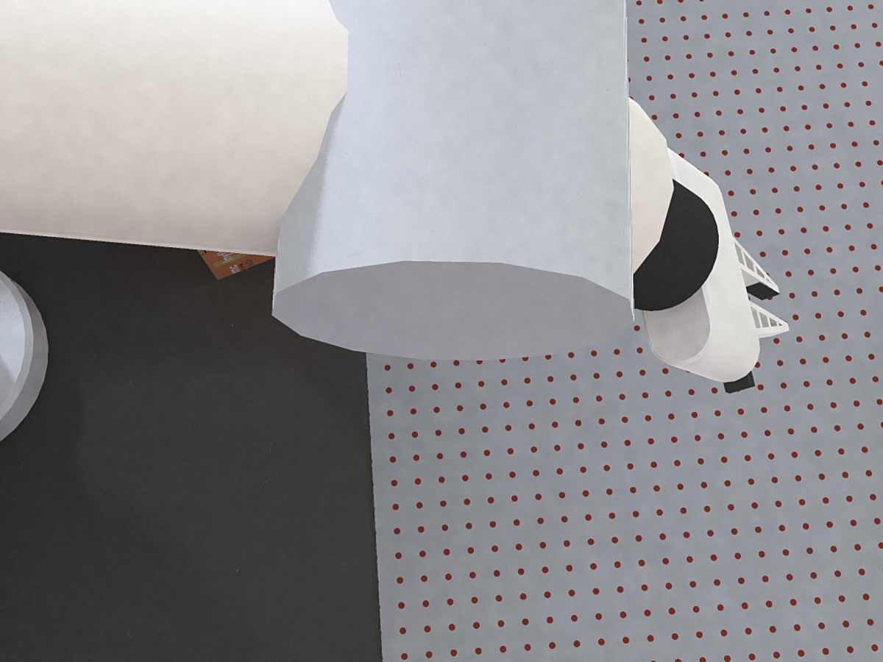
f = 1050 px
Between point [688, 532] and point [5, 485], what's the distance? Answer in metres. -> 1.109
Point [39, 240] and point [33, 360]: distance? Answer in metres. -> 0.100
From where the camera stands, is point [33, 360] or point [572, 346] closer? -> point [572, 346]
